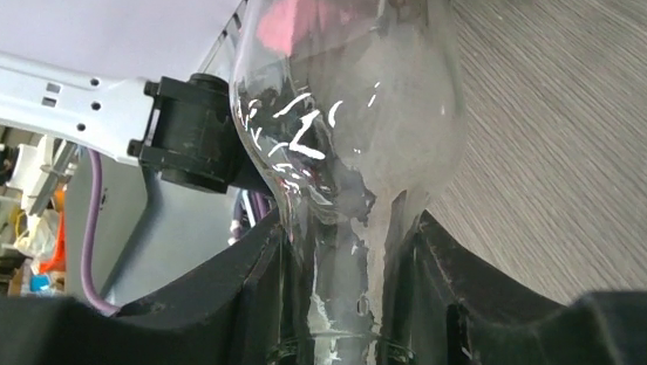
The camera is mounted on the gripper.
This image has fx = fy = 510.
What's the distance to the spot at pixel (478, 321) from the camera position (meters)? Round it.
0.06 meters.
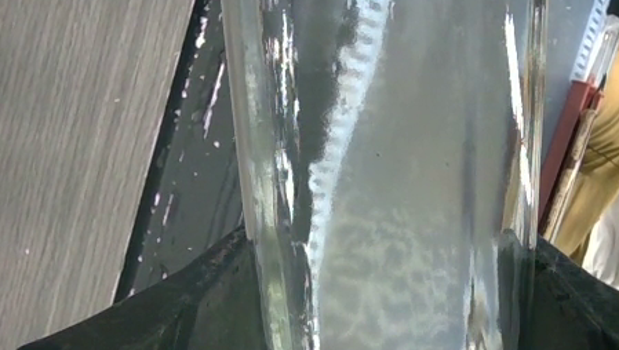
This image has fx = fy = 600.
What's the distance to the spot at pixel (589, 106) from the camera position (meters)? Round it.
0.64 meters.
